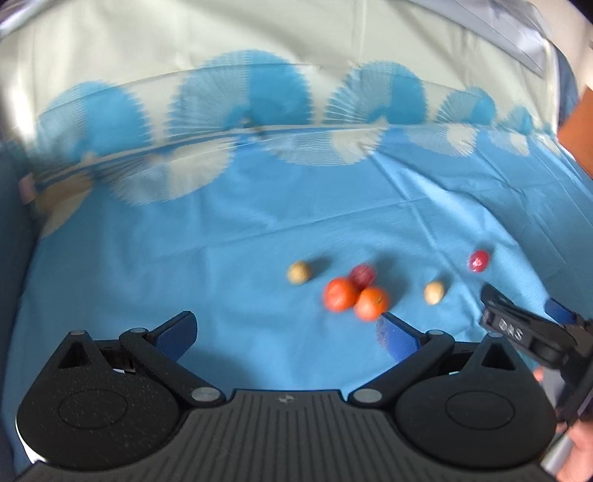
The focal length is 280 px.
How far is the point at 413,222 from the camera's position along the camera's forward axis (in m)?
0.379

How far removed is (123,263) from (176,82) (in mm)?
304

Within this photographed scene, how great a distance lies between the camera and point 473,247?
1.151 feet

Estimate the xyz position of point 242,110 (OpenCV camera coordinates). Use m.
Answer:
(-0.083, -0.244, 0.443)

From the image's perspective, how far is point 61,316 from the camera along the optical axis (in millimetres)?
271

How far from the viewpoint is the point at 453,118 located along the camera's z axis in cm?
56.0

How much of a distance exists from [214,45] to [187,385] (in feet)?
1.576

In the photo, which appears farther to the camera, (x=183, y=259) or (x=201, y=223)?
(x=201, y=223)

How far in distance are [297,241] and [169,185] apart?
240mm

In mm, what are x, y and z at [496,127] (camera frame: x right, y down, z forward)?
(613, -354, 584)

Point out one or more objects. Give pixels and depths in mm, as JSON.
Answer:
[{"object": "dark red fruit", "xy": [362, 275], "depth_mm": 299}, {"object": "tan fruit", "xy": [298, 273], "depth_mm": 311}, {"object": "blue tablecloth", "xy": [222, 237], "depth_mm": 359}, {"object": "lone red fruit", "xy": [479, 260], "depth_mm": 314}]

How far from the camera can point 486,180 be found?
45.4 cm

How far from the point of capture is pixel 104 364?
64 millimetres

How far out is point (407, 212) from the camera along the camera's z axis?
15.38 inches

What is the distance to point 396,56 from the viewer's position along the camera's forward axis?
43.4cm

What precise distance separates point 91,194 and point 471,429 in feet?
1.882

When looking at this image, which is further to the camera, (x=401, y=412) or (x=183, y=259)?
(x=183, y=259)

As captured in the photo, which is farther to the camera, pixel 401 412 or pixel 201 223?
pixel 201 223
